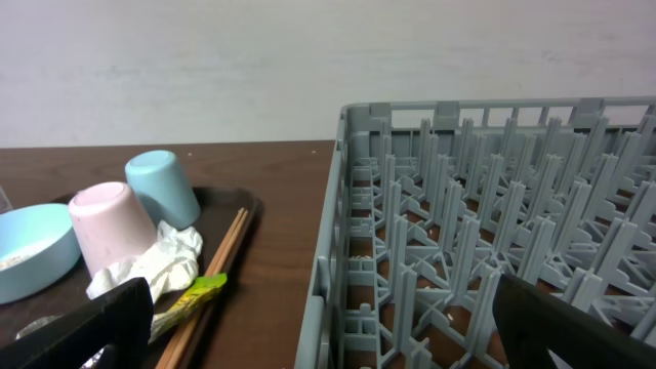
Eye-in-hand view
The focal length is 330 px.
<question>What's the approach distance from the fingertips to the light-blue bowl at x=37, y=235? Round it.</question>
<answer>The light-blue bowl at x=37, y=235: 25 cm.</answer>
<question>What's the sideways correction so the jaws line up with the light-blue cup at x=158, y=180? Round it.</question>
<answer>Should be 19 cm left.</answer>
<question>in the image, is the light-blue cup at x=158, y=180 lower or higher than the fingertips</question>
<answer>The light-blue cup at x=158, y=180 is higher in the image.</answer>
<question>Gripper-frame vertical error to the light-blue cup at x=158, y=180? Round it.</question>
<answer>The gripper should go 8 cm down.</answer>
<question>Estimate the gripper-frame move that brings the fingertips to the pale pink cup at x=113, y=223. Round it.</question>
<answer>It's 20 cm left, 9 cm down and 19 cm forward.</answer>
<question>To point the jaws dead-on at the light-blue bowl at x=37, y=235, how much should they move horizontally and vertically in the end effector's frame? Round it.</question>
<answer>It's 33 cm left and 14 cm down.</answer>
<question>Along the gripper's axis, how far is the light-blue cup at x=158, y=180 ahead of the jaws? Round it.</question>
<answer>About 26 cm, forward only.</answer>
